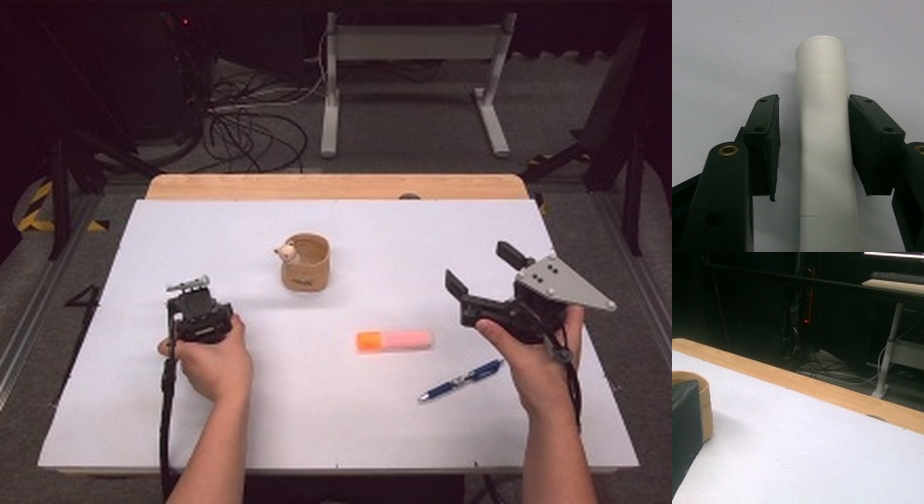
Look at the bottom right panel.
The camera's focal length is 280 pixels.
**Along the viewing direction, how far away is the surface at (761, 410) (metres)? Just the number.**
0.424

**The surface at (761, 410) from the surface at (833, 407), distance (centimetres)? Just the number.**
11.3

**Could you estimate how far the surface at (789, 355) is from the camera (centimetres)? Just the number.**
210.9

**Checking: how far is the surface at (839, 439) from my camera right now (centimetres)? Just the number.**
37.7

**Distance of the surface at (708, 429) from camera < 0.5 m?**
yep

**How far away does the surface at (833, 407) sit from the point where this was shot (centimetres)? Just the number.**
44.5

